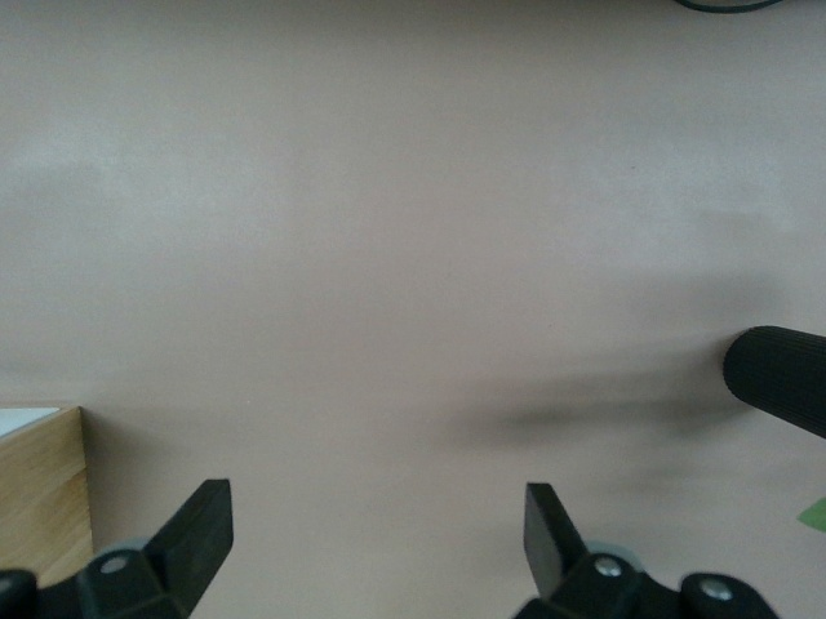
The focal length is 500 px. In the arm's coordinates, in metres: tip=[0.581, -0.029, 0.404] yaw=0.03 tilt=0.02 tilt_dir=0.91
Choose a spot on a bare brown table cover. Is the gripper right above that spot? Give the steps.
Bare brown table cover: pixel (387, 232)
Going straight down, the gripper lands at: (398, 329)
Error right in the image ≈ -0.010 m
Error up in the image ≈ 0.108 m
Image right, in the arm's axes = (cos(yaw), sin(yaw)) = (cos(0.03), sin(0.03)) = (1.000, 0.030)
Image up, in the arm's axes = (-sin(yaw), cos(yaw)) = (-0.030, 1.000)
Move = error right * image right + error up * image up = -0.010 * (1.000, 0.030) + 0.108 * (-0.030, 1.000) = (-0.013, 0.108) m
Goal = tip + move = (0.581, -0.029) + (-0.013, 0.108) = (0.568, 0.079) m
Length of the move = sqrt((-0.013)^2 + 0.108^2) = 0.109 m
Lined up (within 0.02 m)? 0.109 >= 0.02, so no
